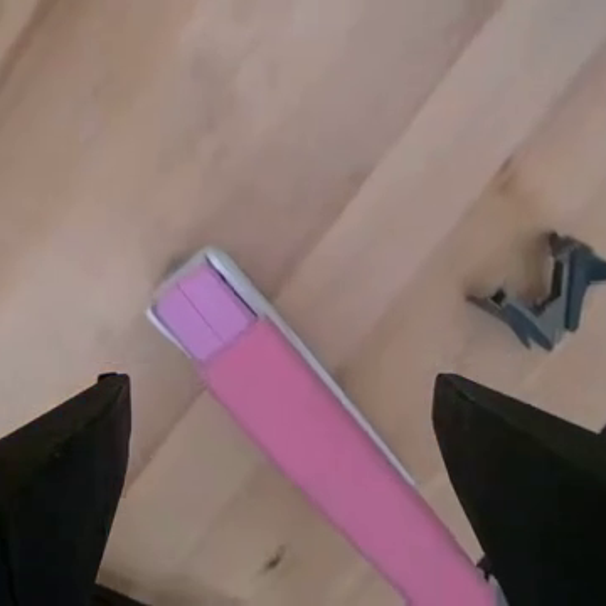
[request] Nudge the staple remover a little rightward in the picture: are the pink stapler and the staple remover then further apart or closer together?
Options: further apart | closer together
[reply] further apart
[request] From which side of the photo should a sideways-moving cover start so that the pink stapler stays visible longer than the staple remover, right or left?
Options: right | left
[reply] right
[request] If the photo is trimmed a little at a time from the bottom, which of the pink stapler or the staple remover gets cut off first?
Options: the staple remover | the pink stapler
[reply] the pink stapler
